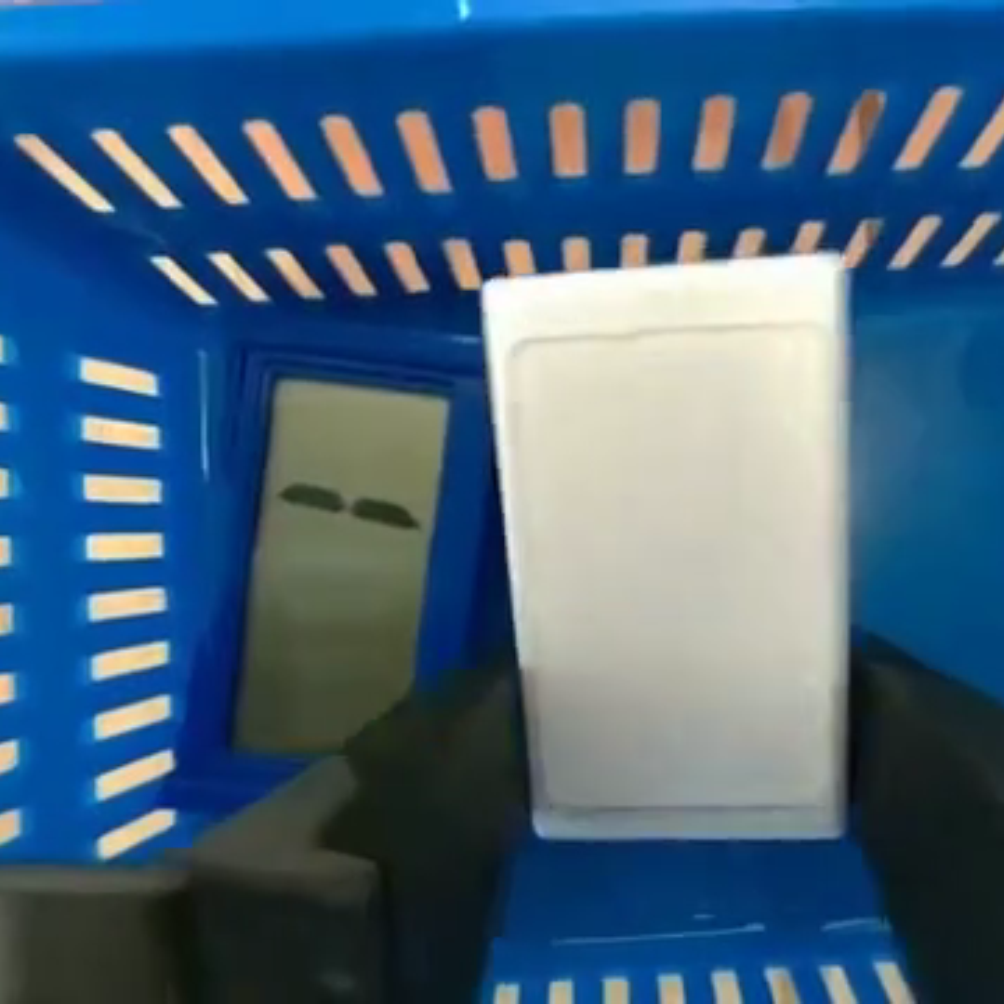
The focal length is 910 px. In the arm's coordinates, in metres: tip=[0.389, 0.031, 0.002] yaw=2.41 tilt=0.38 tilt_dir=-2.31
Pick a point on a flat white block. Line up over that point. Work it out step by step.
Flat white block: pixel (667, 545)
Spot straight below the gripper: (685, 667)
Gap right in the picture ≈ -0.003 m
Gap up in the picture ≈ 0.014 m
Picture right, in the arm's axes = (cos(yaw), sin(yaw)) = (cos(2.41), sin(2.41)) = (-0.744, 0.668)
Picture up, in the arm's axes = (-sin(yaw), cos(yaw)) = (-0.668, -0.744)
Move = gap right · picture right + gap up · picture up = -0.003 · (-0.744, 0.668) + 0.014 · (-0.668, -0.744) = (-0.007, -0.012) m
Goal = tip + move = (0.389, 0.031) + (-0.007, -0.012) = (0.382, 0.019) m
Distance to move = √((-0.007)² + (-0.012)²) = 0.014 m
Lined up before moving (within 0.02 m)? 0.014 < 0.02, so yes
